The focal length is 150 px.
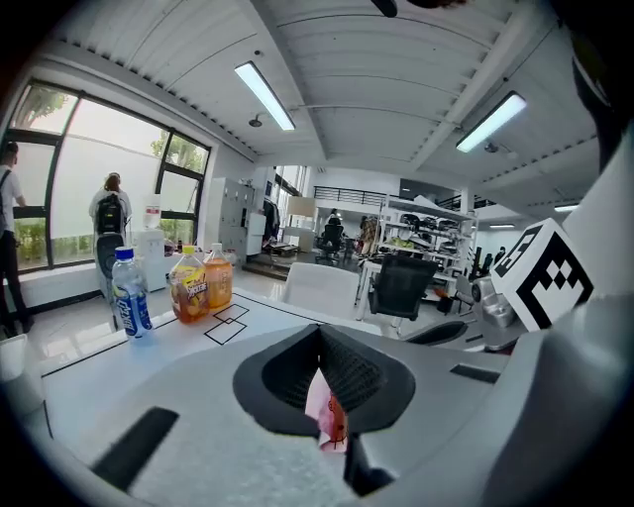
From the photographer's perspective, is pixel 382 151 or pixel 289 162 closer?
pixel 382 151

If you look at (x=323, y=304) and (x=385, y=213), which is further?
(x=385, y=213)

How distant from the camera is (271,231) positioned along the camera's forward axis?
13.883 feet

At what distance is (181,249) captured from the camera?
2226 millimetres

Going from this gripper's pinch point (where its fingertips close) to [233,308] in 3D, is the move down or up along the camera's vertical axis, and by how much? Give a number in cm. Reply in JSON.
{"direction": "down", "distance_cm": 13.7}

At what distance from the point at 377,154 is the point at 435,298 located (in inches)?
125.38

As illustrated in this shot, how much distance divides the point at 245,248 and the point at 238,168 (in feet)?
6.317

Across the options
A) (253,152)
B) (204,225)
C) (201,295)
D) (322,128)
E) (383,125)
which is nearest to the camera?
(201,295)

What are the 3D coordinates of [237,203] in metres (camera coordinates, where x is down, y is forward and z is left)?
(-0.970, 2.782, 1.625)

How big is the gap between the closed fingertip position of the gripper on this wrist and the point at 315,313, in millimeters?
423

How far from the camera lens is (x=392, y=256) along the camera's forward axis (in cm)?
115.2

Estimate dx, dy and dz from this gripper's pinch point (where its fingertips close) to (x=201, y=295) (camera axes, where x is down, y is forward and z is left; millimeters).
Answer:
(67, 225, 317)

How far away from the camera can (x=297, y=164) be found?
3330 millimetres

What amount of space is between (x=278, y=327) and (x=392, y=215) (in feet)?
9.831

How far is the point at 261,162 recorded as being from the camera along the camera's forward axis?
3.485 metres

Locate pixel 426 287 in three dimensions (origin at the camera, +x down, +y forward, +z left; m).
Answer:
(0.334, 1.153, -0.990)

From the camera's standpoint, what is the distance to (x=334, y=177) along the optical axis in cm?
446.1

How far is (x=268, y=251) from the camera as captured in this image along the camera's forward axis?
4069mm

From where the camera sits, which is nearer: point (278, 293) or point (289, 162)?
point (278, 293)

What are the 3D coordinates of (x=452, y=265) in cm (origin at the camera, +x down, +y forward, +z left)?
(30.4, 238.0, -270.6)

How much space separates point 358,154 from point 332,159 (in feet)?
1.923

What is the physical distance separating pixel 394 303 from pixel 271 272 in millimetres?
2473

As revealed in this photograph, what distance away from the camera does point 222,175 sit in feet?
8.837

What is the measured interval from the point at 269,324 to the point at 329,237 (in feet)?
11.541

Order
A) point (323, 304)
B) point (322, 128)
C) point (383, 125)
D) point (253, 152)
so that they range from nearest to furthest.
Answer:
1. point (323, 304)
2. point (383, 125)
3. point (322, 128)
4. point (253, 152)

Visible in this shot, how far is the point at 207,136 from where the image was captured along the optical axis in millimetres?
2030

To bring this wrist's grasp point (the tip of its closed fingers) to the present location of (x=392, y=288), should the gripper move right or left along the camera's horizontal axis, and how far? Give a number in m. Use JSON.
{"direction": "right", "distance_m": 0.683}
